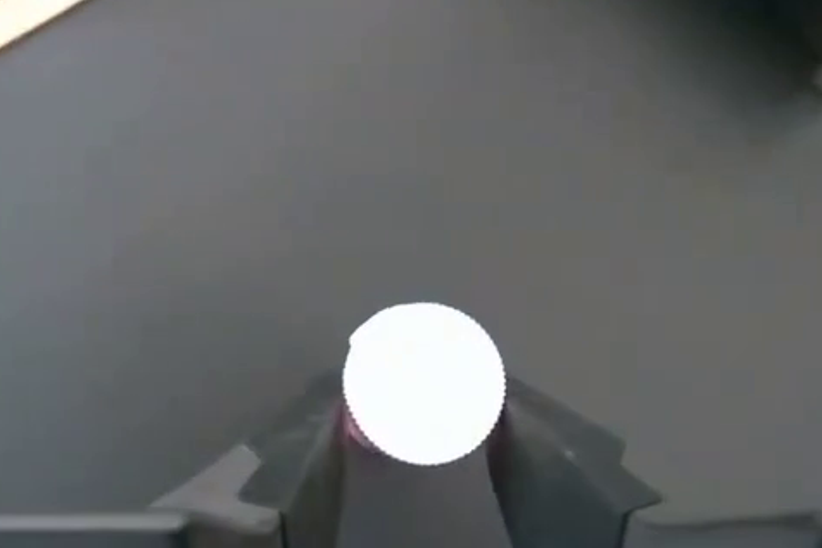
**Question:** Set the gripper width for the pink bottle: how wide is it?
a. 259 millimetres b. 27 millimetres c. 122 millimetres d. 57 millimetres
**Answer:** b

